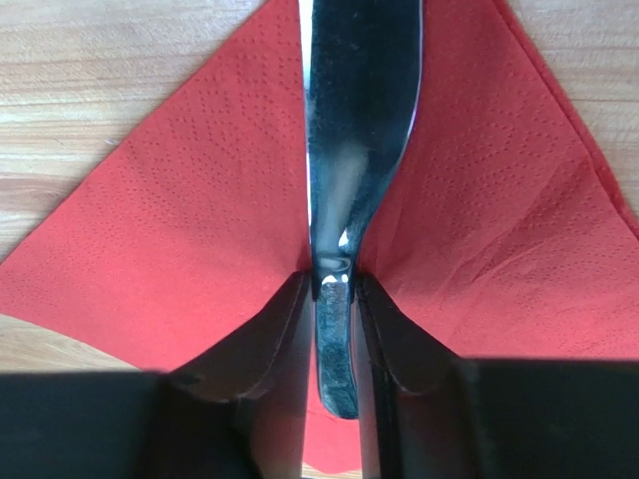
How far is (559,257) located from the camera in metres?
0.12

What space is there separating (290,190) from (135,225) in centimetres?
5.2

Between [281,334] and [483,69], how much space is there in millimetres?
63

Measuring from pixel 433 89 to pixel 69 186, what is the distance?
0.10 metres

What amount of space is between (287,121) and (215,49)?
2.0 cm

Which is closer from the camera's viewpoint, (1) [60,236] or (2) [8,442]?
(2) [8,442]

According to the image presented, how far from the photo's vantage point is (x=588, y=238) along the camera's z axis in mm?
118

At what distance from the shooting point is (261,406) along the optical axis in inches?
2.77

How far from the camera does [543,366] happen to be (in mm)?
34

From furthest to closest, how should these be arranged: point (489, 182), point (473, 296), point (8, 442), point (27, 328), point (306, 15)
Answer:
point (27, 328), point (473, 296), point (489, 182), point (306, 15), point (8, 442)

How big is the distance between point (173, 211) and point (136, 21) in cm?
5.5

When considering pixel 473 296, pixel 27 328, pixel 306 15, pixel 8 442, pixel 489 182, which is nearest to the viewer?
pixel 8 442

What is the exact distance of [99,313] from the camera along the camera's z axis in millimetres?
190

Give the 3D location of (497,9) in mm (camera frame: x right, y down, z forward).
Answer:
(31, -40, 82)

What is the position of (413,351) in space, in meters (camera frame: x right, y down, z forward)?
(0.017, 0.020, 0.087)

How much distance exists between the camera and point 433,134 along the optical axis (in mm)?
103

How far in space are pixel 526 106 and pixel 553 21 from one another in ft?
0.05

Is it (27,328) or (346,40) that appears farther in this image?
(27,328)

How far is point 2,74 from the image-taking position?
0.11 metres

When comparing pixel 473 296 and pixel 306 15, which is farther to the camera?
pixel 473 296

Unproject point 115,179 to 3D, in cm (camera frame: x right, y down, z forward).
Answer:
(-5.4, -1.6, 13.1)

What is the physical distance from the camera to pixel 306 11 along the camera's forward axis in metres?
0.09

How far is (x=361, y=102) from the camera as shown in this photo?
3.82 inches
